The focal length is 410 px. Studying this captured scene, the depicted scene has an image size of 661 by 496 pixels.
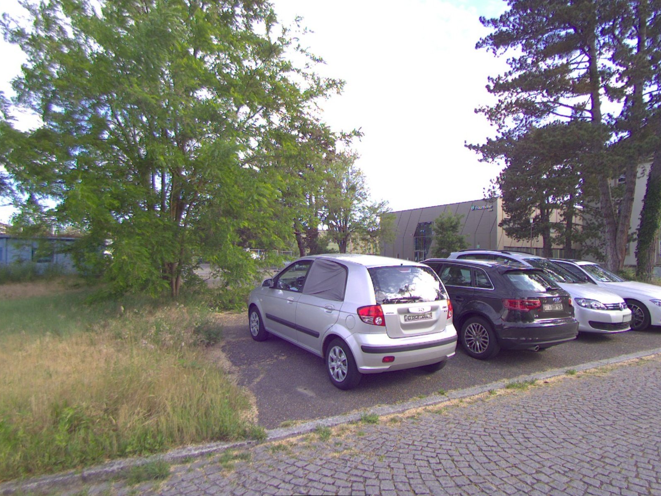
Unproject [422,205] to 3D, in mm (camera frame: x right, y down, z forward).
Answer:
(16379, -7279, 72602)

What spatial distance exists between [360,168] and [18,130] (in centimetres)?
3894

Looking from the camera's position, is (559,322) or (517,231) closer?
(559,322)

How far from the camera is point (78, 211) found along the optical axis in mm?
6432

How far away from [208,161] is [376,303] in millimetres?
3734

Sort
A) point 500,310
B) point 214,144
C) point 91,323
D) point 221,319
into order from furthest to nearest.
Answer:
point 221,319 > point 91,323 > point 214,144 > point 500,310

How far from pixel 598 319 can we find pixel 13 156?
1117cm

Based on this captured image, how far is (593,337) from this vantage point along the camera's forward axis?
790cm

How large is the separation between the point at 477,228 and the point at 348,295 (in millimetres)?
62264

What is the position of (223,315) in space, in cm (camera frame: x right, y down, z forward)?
(-229, 139, 861)

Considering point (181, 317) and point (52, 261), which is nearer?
point (181, 317)

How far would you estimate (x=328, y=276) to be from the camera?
5.09 metres

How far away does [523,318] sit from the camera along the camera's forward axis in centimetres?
583

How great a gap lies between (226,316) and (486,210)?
58946 millimetres

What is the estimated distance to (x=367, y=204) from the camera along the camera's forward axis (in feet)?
161

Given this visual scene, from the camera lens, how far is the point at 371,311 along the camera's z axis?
446 cm

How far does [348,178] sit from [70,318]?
133ft

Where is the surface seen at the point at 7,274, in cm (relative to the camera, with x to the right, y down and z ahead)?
(-998, 79, 1233)

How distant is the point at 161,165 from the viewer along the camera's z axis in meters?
7.51

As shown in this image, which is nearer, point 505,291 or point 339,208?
point 505,291

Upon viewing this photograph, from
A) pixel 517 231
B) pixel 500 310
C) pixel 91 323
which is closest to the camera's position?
pixel 500 310

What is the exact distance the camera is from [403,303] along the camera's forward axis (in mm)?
4601

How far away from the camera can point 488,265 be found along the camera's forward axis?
622 centimetres
